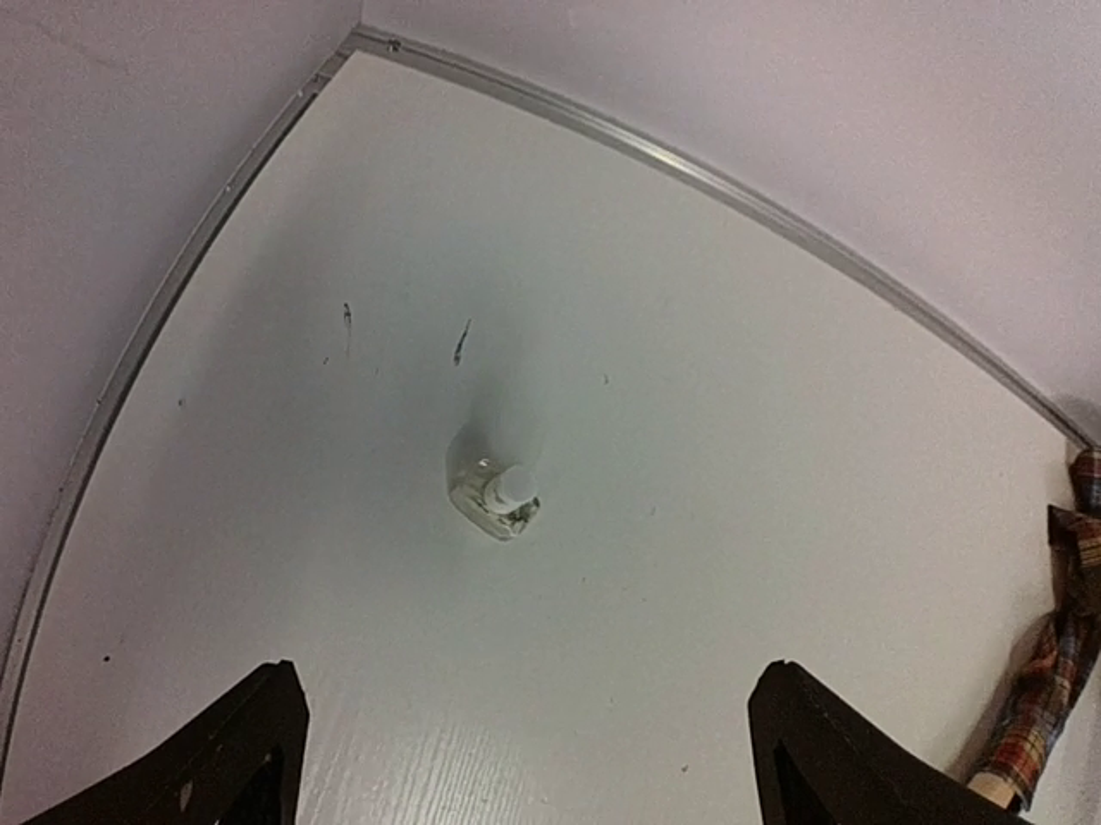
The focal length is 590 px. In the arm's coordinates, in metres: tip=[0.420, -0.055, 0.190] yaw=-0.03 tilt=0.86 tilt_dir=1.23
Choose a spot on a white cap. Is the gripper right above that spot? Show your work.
White cap: at (510, 490)
Spot straight below the gripper: (408, 644)
Offset right in the image: about 0.043 m
Offset up in the image: about 0.074 m
Image right, in the arm's axes = (cos(yaw), sin(yaw)) = (cos(-0.03), sin(-0.03)) = (1.000, -0.030)
Image up, in the arm's axes = (-sin(yaw), cos(yaw)) = (0.030, 1.000)
Move = offset right * image right + offset up * image up = 0.043 * (1.000, -0.030) + 0.074 * (0.030, 1.000) = (0.045, 0.073) m
Goal = tip + move = (0.420, -0.055) + (0.045, 0.073) = (0.465, 0.018) m
Length of the move = sqrt(0.045^2 + 0.073^2) = 0.086 m
Lined up (within 0.02 m)? 0.086 >= 0.02, so no
